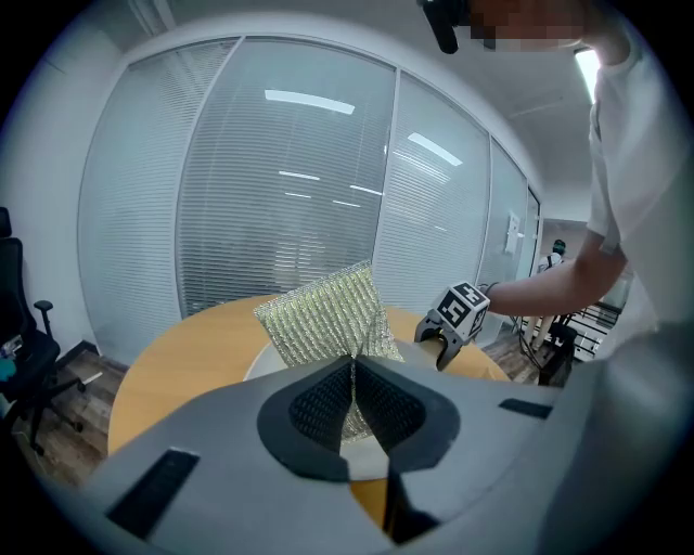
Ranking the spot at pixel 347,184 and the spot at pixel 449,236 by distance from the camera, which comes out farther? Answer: The spot at pixel 449,236, I'd say.
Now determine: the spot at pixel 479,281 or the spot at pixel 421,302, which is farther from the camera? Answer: The more distant is the spot at pixel 479,281.
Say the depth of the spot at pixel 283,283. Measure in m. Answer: The spot at pixel 283,283 sits about 0.853 metres away.
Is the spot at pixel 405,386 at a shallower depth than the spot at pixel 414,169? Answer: Yes
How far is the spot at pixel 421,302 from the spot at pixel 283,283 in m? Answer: Close to 0.971 metres.
